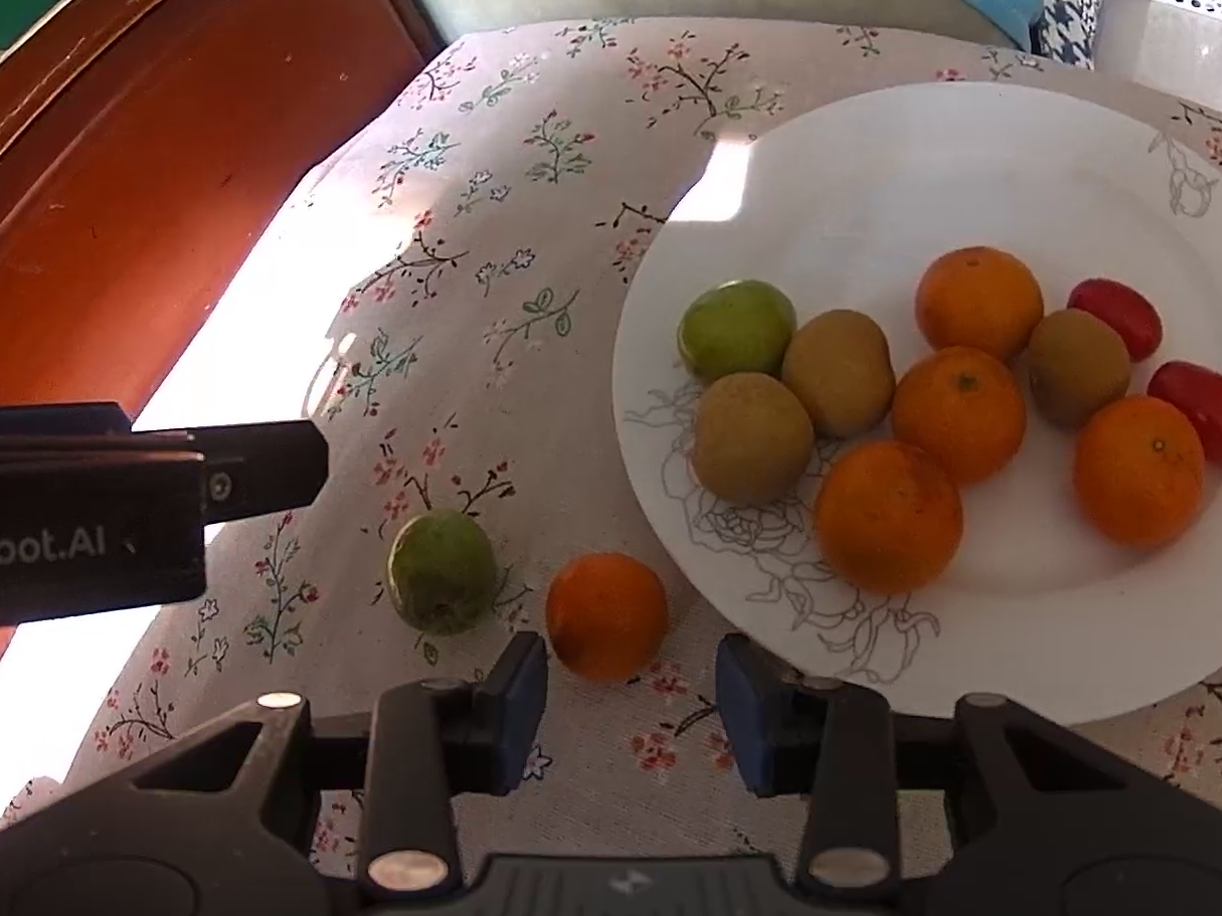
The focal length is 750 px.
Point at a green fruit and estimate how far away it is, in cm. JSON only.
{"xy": [439, 563], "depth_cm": 18.2}
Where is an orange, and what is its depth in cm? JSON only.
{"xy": [886, 513], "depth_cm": 14.0}
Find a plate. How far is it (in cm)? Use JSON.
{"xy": [1053, 617], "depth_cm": 13.9}
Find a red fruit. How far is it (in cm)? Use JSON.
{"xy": [1210, 400], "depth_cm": 13.2}
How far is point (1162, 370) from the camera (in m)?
0.144
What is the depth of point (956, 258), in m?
0.167
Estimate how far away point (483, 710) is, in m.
0.094
